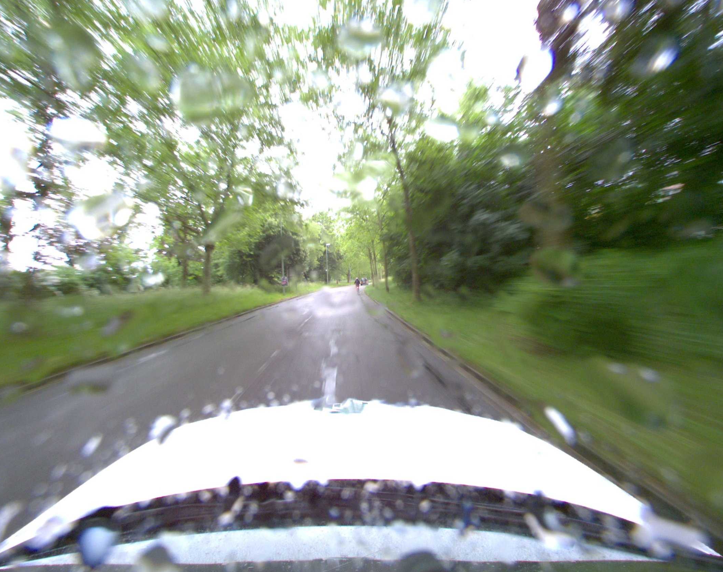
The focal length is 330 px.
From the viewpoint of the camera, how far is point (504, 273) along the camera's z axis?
11.9 m

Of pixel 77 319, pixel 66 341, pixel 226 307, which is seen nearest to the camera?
pixel 66 341

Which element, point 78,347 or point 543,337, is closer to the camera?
point 543,337

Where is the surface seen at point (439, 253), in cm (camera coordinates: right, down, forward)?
(491, -208, 2159)

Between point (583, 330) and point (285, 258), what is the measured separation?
1310 inches

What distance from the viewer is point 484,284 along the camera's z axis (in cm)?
1455

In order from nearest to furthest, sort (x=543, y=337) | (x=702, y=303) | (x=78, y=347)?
(x=543, y=337) < (x=702, y=303) < (x=78, y=347)

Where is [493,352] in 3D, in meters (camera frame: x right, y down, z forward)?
(2.14, 1.07, 5.62)

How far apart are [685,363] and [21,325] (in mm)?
13303

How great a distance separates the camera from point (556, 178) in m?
5.97

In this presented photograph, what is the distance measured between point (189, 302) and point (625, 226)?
19.4 metres

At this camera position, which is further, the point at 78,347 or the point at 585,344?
the point at 78,347

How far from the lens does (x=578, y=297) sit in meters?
5.35

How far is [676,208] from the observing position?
1180 centimetres

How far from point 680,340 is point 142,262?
4269cm

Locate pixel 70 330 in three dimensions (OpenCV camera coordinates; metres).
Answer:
(-8.75, 1.31, 9.30)

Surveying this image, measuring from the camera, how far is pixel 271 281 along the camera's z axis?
133 feet

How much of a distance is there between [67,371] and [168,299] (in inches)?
407

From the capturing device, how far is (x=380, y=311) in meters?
16.1

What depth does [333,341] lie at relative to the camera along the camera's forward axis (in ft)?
27.4

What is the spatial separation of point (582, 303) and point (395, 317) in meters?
8.24

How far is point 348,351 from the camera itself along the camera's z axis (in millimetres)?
7179

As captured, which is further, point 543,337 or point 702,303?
point 702,303
